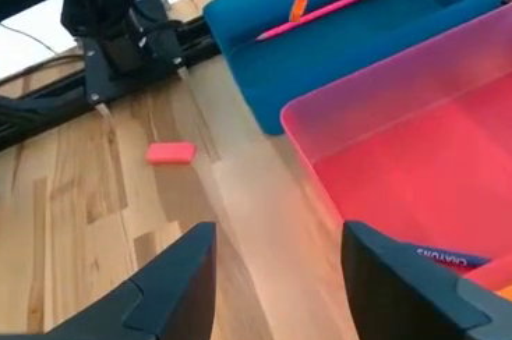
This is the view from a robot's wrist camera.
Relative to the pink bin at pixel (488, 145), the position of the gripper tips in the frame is lower.
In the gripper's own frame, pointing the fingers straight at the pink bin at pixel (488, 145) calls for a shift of 19.0 centimetres to the right and 5.9 centimetres down.
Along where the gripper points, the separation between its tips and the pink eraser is 34.4 centimetres.
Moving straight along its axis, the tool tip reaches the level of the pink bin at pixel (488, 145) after 25.1 centimetres.
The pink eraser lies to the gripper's left.
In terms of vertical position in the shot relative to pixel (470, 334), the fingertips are further up.
